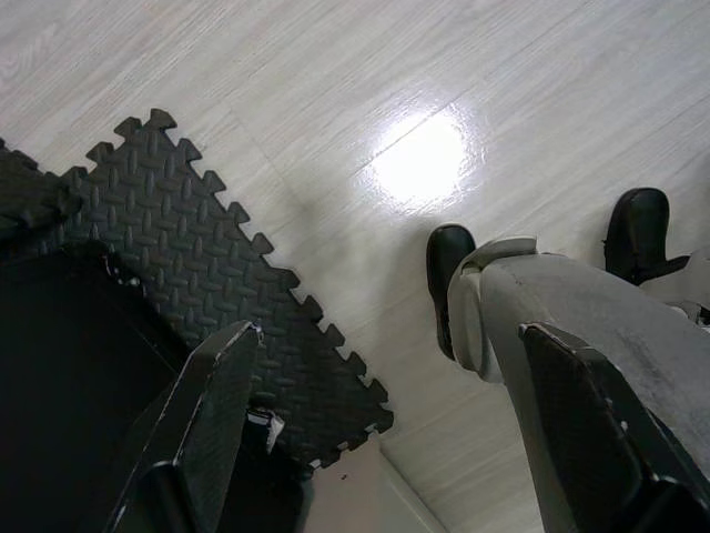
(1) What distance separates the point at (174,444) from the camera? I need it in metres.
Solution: Maybe 0.07 m.
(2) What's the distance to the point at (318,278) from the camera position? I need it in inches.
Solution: The point at (318,278) sits about 27 in away.
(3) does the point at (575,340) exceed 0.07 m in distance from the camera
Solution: Yes.
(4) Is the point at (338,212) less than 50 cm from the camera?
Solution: No.
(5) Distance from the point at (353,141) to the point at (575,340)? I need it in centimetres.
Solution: 58 cm
